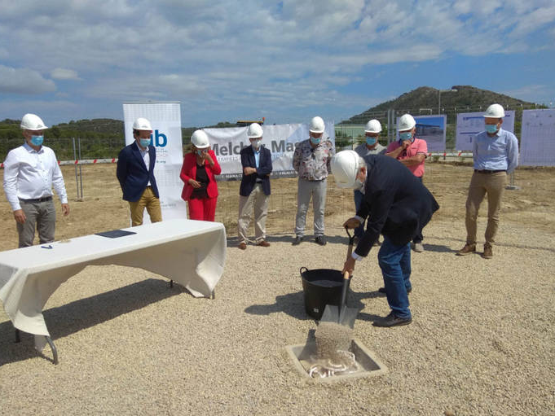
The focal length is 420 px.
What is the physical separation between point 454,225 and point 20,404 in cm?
773

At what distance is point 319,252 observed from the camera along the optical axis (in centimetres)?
665

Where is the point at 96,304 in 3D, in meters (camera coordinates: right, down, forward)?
(-2.09, 1.12, 4.83)

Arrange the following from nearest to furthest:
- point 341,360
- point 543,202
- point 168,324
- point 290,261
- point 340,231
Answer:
point 341,360 → point 168,324 → point 290,261 → point 340,231 → point 543,202

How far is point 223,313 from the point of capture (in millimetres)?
4492

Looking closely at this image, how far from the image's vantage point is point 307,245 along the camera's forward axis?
7094mm

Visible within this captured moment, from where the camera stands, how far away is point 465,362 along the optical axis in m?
3.40

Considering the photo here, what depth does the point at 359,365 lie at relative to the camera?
11.5 ft

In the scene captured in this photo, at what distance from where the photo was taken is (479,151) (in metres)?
6.16

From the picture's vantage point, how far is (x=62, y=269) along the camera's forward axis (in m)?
3.65

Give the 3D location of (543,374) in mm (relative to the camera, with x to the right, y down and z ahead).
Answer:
(2040, 1283, 3209)

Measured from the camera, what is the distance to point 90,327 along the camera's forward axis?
13.9 ft

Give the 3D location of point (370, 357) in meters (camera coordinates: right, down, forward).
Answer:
(0.77, 1.25, 3.47)

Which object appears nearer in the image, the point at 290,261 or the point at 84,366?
the point at 84,366

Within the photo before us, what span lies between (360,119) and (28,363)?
33.2ft

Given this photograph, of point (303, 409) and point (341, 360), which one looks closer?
point (303, 409)

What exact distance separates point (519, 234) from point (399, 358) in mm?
5324

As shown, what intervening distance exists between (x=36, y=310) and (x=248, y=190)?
3.85m

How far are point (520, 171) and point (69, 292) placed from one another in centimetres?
1885

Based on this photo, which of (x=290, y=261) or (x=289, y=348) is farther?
(x=290, y=261)

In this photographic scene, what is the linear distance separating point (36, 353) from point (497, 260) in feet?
19.1

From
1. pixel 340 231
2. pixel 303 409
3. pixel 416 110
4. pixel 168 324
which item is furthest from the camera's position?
pixel 416 110

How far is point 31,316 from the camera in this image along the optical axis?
3.38 meters
